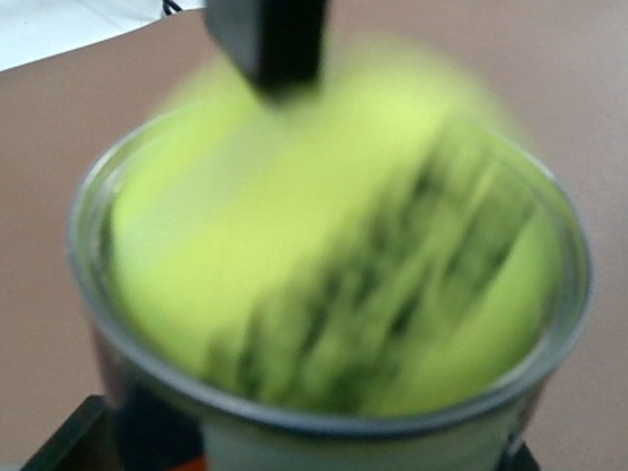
In tool coordinates, the vertical delta from the gripper's pointing axis to the tennis ball is six centimetres up.
Compared with the fingertips, the tennis ball sits off to the side by one centimetre right.
